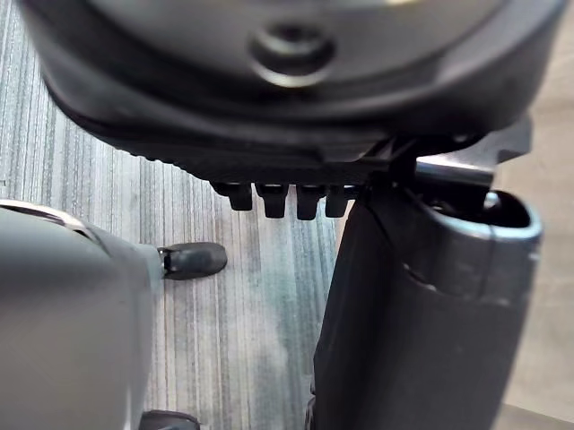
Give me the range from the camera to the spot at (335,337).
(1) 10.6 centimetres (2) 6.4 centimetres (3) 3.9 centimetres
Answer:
2
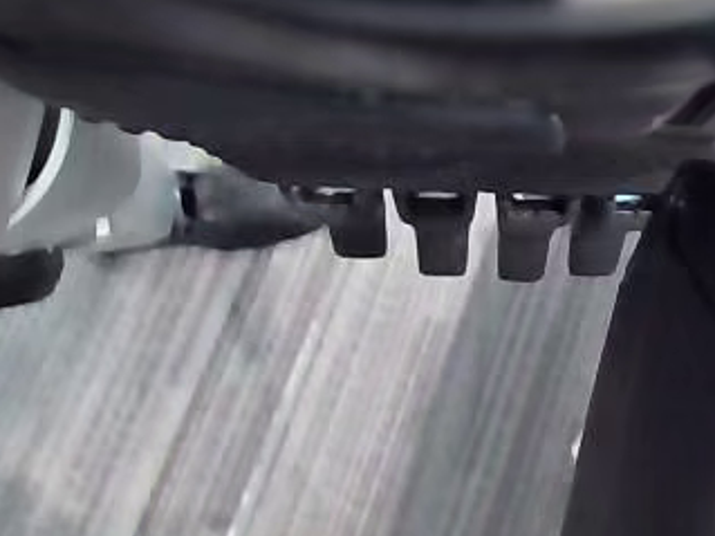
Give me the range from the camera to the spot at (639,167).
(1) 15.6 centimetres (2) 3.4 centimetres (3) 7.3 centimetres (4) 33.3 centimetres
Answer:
3
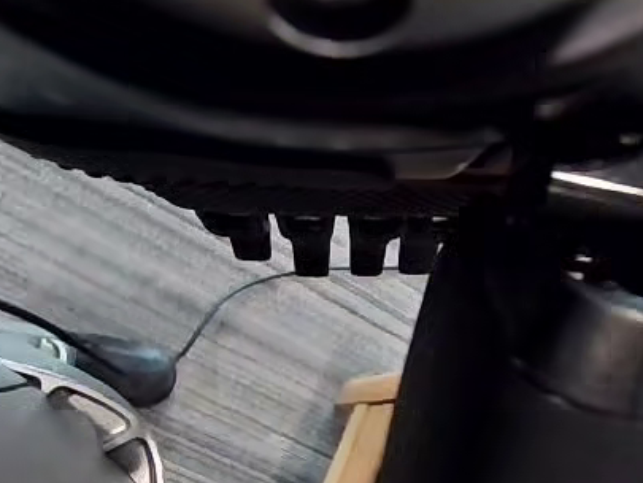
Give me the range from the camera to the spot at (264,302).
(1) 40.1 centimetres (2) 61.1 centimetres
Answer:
2
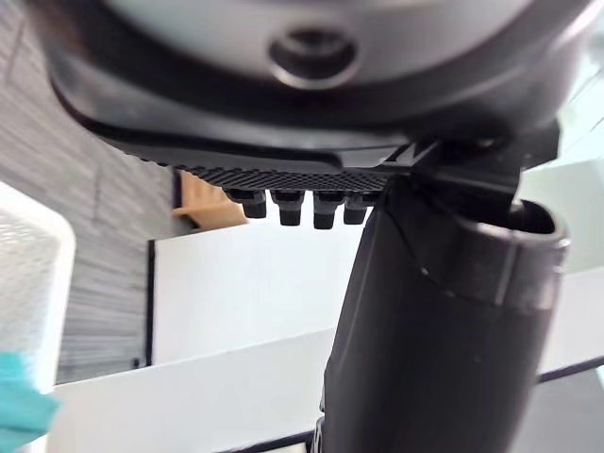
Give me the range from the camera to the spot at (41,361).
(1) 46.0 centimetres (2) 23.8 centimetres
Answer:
2
